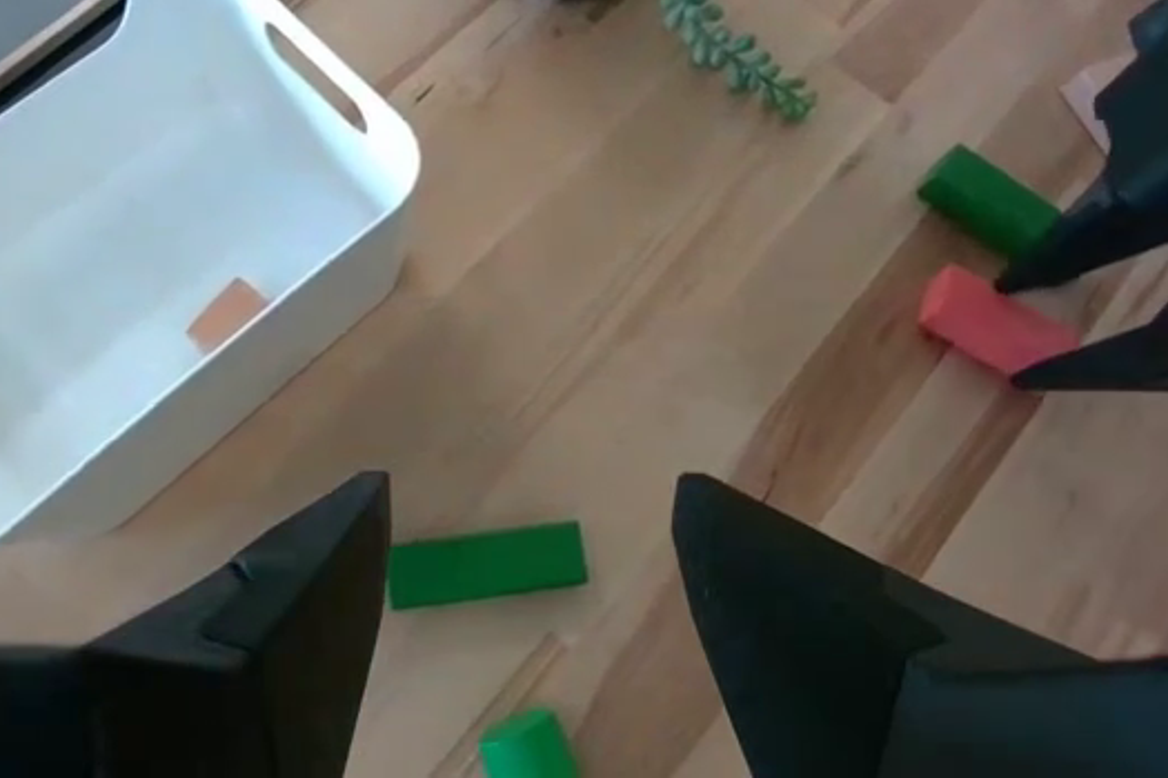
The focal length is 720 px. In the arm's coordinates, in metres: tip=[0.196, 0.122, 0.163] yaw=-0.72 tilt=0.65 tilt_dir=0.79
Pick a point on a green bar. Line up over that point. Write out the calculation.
Green bar: pixel (521, 559)
Where the gripper would land: (487, 566)
Offset right in the picture ≈ 0.013 m
Offset up in the picture ≈ 0.002 m
Picture right, in the arm's axes = (cos(yaw), sin(yaw)) = (cos(-0.72), sin(-0.72)) = (0.752, -0.659)
Picture up, in the arm's axes = (-sin(yaw), cos(yaw)) = (0.659, 0.752)
Move = offset right · picture right + offset up · picture up = 0.013 · (0.752, -0.659) + 0.002 · (0.659, 0.752) = (0.011, -0.007) m
Target = tip + move = (0.196, 0.122) + (0.011, -0.007) = (0.207, 0.115) m
Length of the move = √(0.011² + (-0.007)²) = 0.013 m
Lined up to begin with (within 0.02 m)? 0.013 < 0.02, so yes
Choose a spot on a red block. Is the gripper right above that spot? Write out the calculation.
Red block: pixel (980, 321)
Where the gripper would land: (487, 566)
Offset right in the picture ≈ 0.209 m
Offset up in the picture ≈ 0.101 m
Picture right, in the arm's axes = (cos(yaw), sin(yaw)) = (cos(-0.72), sin(-0.72)) = (0.752, -0.659)
Picture up, in the arm's axes = (-sin(yaw), cos(yaw)) = (0.659, 0.752)
Move = offset right · picture right + offset up · picture up = 0.209 · (0.752, -0.659) + 0.101 · (0.659, 0.752) = (0.224, -0.062) m
Target = tip + move = (0.196, 0.122) + (0.224, -0.062) = (0.420, 0.060) m
Length of the move = √(0.224² + (-0.062)²) = 0.232 m
Lined up (within 0.02 m)? 0.232 ≥ 0.02, so no
